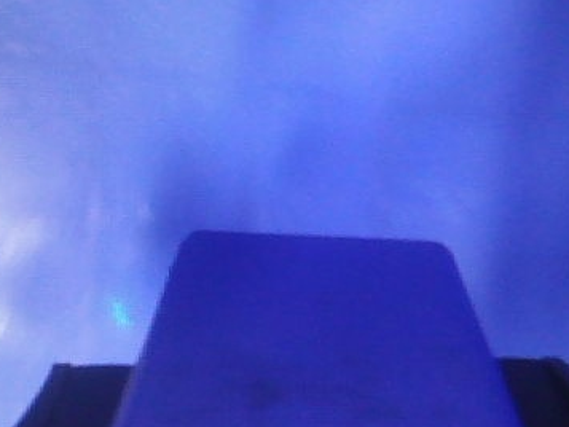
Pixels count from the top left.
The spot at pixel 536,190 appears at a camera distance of 186 mm.
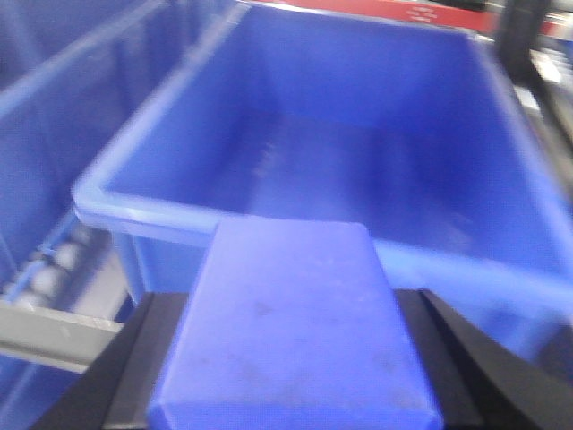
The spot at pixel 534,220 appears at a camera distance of 344 mm.
